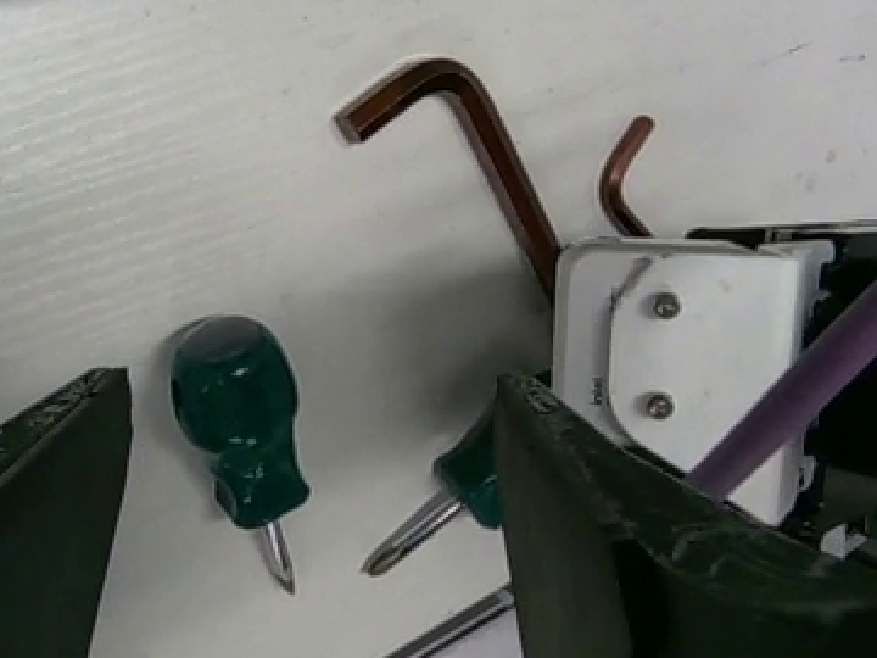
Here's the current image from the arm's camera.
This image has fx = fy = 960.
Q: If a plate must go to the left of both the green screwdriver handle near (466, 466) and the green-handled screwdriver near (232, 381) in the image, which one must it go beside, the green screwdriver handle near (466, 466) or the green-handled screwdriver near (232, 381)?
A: The green-handled screwdriver
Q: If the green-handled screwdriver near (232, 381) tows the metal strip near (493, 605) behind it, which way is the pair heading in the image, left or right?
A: Left
